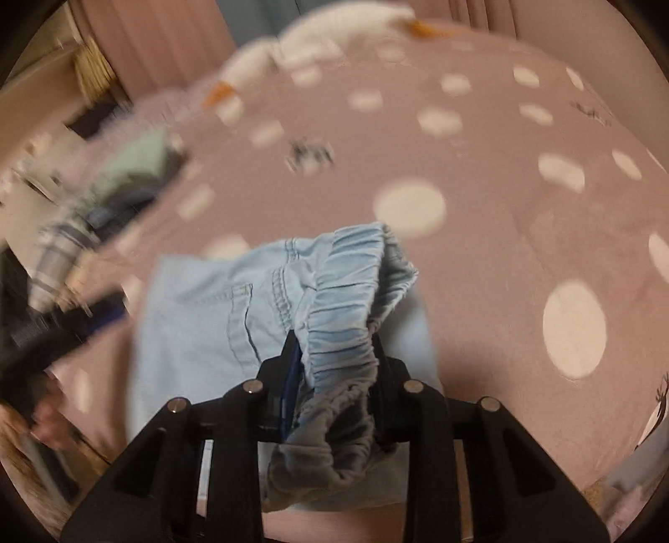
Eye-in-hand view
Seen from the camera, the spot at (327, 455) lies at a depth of 70 millimetres.
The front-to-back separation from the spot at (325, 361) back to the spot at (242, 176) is 271 millimetres.
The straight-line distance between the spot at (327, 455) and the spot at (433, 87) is 573 millimetres.
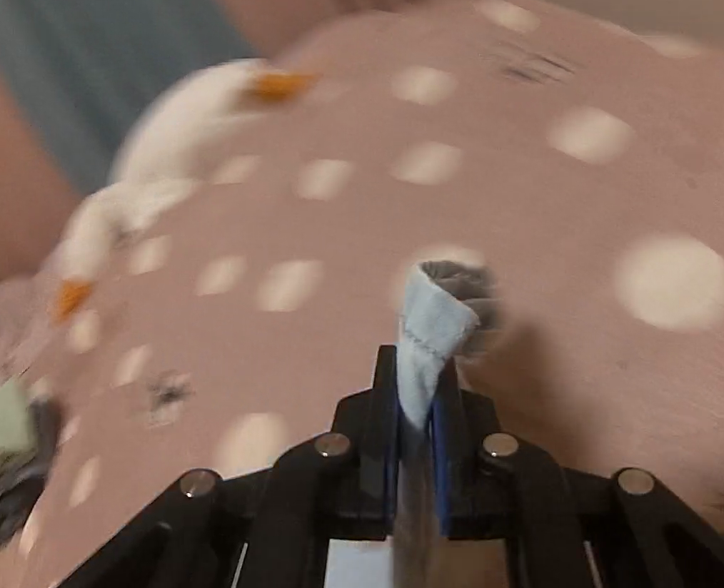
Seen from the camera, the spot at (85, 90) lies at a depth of 1142 millimetres.
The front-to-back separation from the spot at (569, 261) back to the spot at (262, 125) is 487 millimetres.
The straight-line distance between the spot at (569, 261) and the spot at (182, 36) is 1401 millimetres.
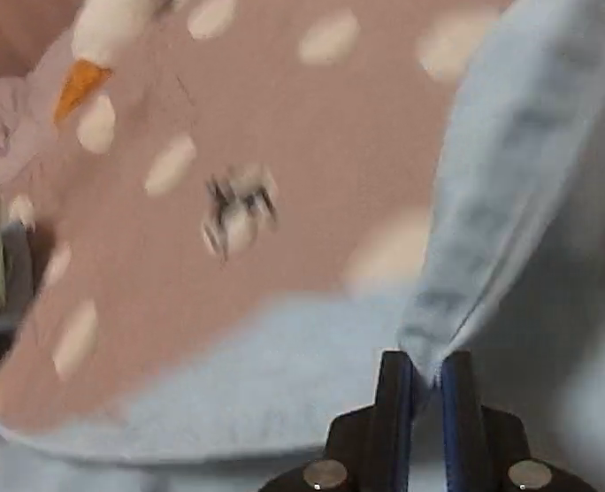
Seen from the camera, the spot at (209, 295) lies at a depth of 363 millimetres.
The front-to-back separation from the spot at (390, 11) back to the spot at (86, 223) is 160 millimetres.
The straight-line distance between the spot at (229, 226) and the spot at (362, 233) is 134 millimetres.
